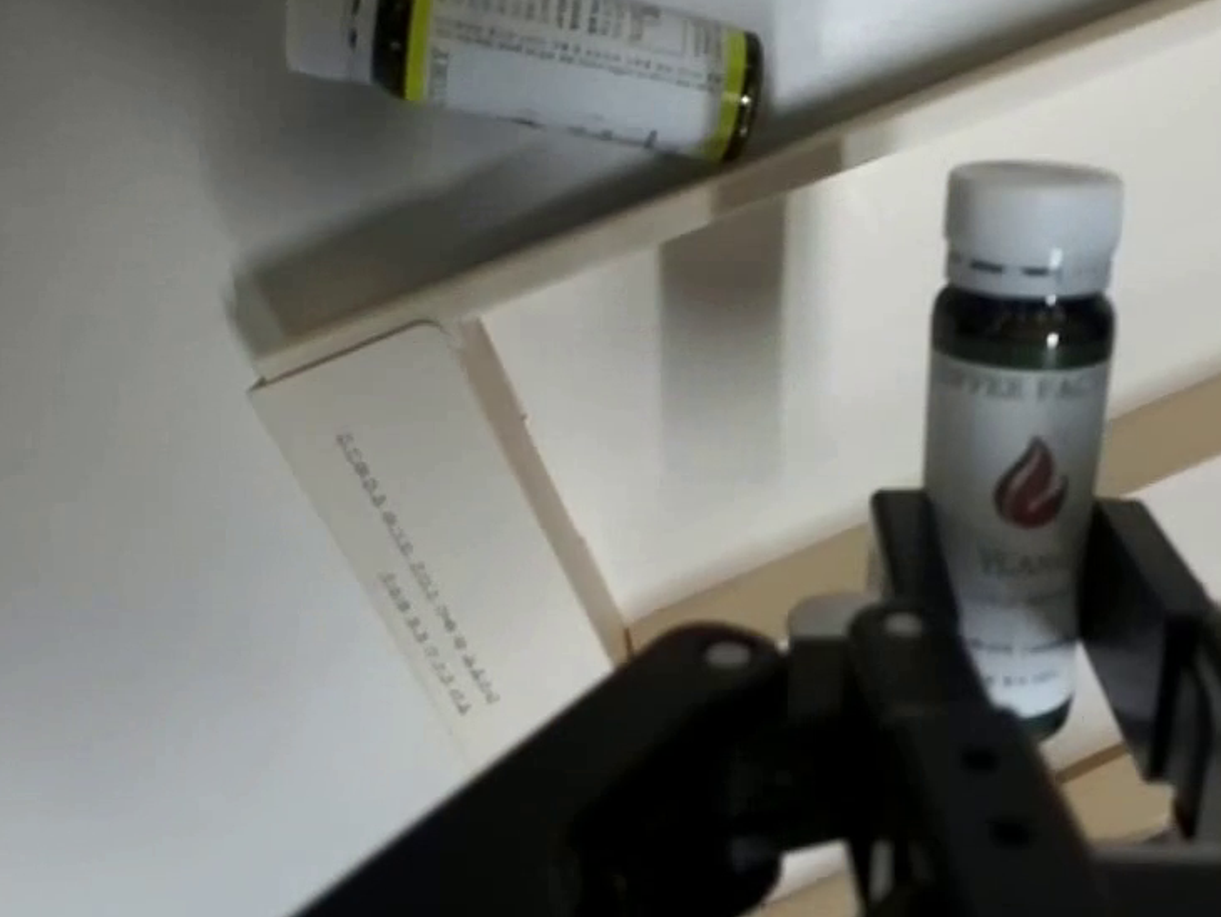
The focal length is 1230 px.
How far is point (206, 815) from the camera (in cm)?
26.6
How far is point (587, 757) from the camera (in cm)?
10.3
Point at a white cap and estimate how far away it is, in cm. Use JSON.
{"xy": [1029, 211], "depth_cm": 14.4}
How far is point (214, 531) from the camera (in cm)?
24.4
